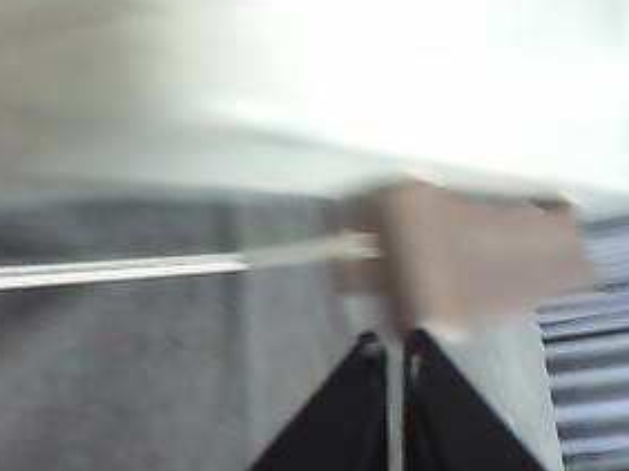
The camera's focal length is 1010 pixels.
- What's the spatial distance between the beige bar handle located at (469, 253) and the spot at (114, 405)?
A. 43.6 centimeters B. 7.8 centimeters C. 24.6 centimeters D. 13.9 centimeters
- C.
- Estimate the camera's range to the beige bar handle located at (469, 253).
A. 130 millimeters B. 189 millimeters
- B.
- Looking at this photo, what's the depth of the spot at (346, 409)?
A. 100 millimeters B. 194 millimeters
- A.
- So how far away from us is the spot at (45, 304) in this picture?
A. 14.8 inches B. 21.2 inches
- A.
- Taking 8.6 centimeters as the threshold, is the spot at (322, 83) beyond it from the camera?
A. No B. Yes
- B.
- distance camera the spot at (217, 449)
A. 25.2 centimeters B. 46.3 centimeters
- B.
